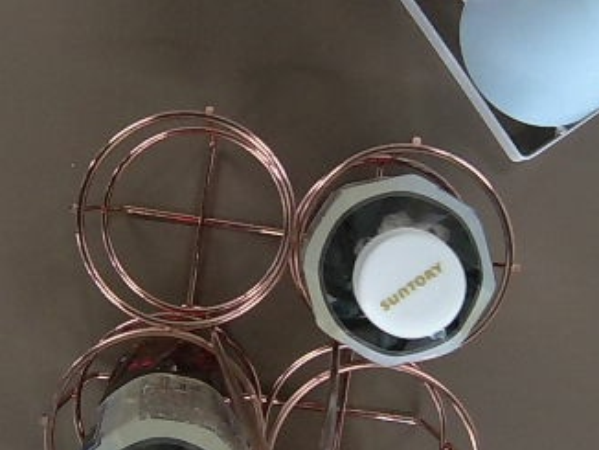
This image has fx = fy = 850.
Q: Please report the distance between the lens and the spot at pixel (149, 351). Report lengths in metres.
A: About 0.396 metres.
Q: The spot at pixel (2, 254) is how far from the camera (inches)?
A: About 17.5 inches.
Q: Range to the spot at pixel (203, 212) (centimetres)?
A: About 45.0 centimetres.
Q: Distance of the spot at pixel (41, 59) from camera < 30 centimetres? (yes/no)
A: No.
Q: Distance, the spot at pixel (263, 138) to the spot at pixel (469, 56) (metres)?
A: About 0.126 metres.
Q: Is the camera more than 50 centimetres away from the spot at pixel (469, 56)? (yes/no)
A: No.
